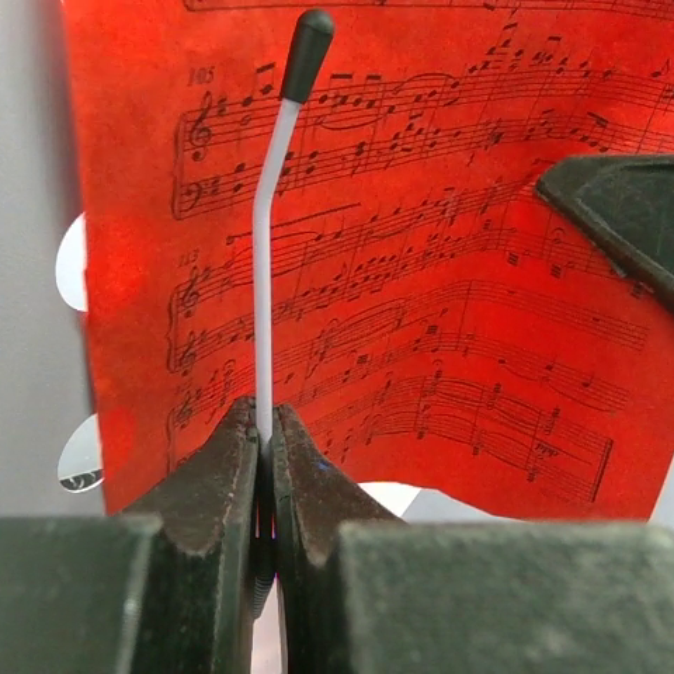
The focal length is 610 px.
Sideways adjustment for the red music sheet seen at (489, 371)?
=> Right 7.8 centimeters.
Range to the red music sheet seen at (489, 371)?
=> 21.3 centimeters.
